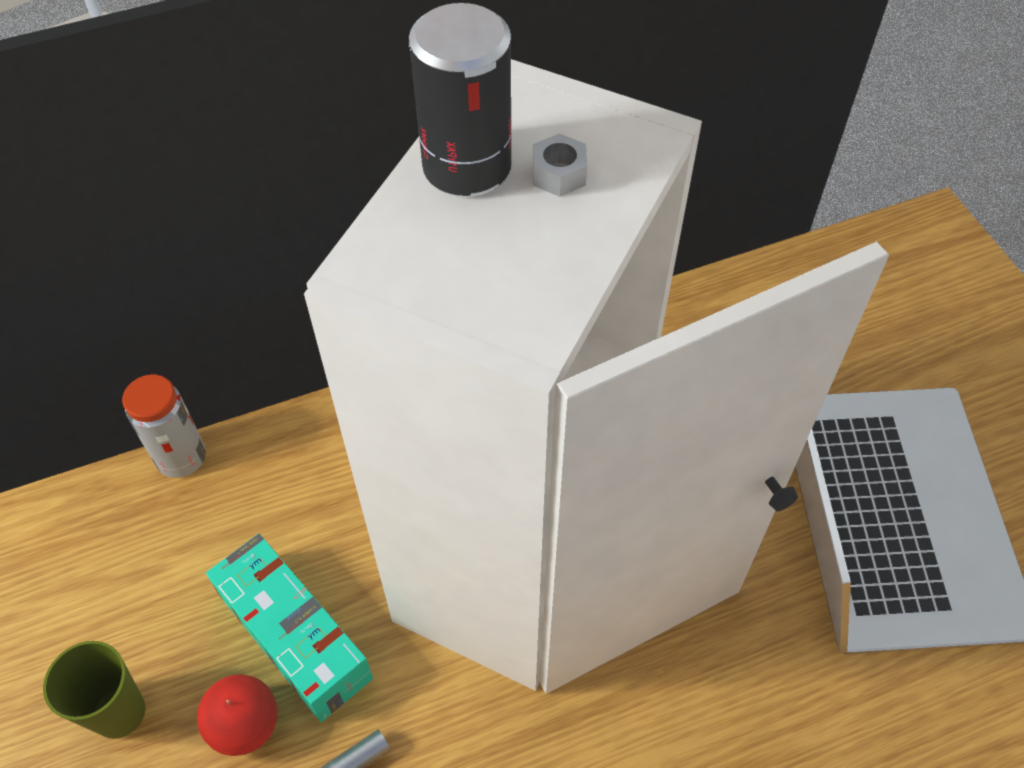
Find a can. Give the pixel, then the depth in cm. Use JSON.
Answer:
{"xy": [463, 97], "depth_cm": 68.9}

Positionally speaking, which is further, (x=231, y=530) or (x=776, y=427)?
(x=231, y=530)

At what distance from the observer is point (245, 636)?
4.004 ft

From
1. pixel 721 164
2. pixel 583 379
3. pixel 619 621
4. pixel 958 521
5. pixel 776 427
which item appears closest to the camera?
pixel 583 379

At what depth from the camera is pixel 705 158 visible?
1.75m

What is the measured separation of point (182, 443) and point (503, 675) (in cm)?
47.3

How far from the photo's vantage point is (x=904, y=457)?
52.44 inches

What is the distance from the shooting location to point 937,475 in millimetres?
1319

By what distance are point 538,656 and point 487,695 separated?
11.7 centimetres

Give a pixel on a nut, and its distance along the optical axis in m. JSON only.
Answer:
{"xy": [563, 154], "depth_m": 0.782}

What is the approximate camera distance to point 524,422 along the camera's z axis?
0.72m

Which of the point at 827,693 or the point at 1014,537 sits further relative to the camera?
the point at 1014,537

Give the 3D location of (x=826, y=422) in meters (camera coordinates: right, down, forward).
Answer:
(0.403, 0.049, 1.361)

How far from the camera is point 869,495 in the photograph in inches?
51.29

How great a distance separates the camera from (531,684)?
46.16 inches

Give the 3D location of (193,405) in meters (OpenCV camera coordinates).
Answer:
(-0.528, 0.036, 1.759)

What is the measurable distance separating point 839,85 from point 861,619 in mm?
930

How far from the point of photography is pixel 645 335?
3.372 feet

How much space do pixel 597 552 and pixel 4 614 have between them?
2.459 ft
